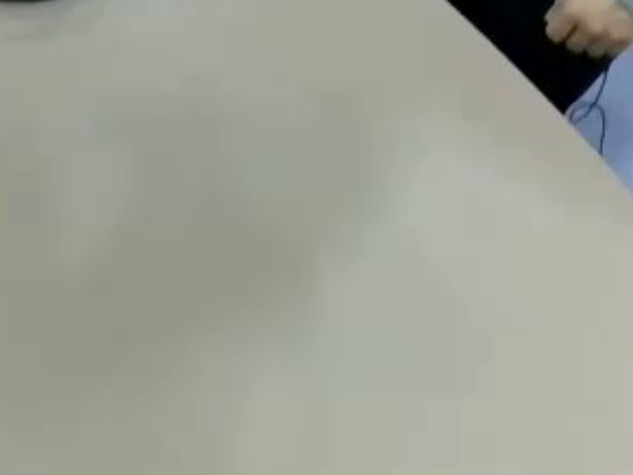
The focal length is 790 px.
- Which has the larger depth value, the surface at [479, 232] or the surface at [373, 373]?
- The surface at [479, 232].
- Quick check: how far is the surface at [46, 75] from the surface at [373, 373]?
- 0.299 m.
- In this picture, how far from the camera is the surface at [379, 419]?
- 0.436 m.
- Report the depth value at the surface at [331, 284].
- 0.475 m.
